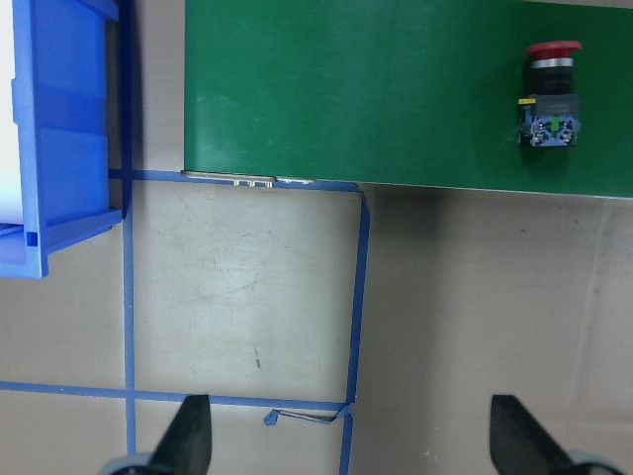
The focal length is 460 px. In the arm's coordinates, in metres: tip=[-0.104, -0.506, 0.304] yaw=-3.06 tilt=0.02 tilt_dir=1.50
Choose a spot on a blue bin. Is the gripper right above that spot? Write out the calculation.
Blue bin: at (60, 91)
Where the gripper would land: (334, 254)
Error right in the image ≈ -0.214 m
Error up in the image ≈ 0.150 m
Image right, in the arm's axes = (cos(yaw), sin(yaw)) = (cos(-3.06), sin(-3.06)) = (-0.997, -0.082)
Image up, in the arm's axes = (-sin(yaw), cos(yaw)) = (0.082, -0.997)
Move = error right × image right + error up × image up = -0.214 × (-0.997, -0.082) + 0.150 × (0.082, -0.997) = (0.226, -0.132) m
Goal = tip + move = (-0.104, -0.506) + (0.226, -0.132) = (0.122, -0.638) m
Distance to move = √(0.226² + (-0.132)²) = 0.262 m
Lined up (within 0.02 m)? 0.262 ≥ 0.02, so no
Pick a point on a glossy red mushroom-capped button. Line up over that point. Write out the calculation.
Glossy red mushroom-capped button: at (548, 49)
Where the gripper would land: (334, 254)
Error right in the image ≈ 0.165 m
Error up in the image ≈ 0.172 m
Image right, in the arm's axes = (cos(yaw), sin(yaw)) = (cos(-3.06), sin(-3.06)) = (-0.997, -0.082)
Image up, in the arm's axes = (-sin(yaw), cos(yaw)) = (0.082, -0.997)
Move = error right × image right + error up × image up = 0.165 × (-0.997, -0.082) + 0.172 × (0.082, -0.997) = (-0.150, -0.185) m
Goal = tip + move = (-0.104, -0.506) + (-0.150, -0.185) = (-0.254, -0.691) m
Distance to move = √((-0.150)² + (-0.185)²) = 0.238 m
Lined up already (within 0.02 m)? 0.238 ≥ 0.02, so no
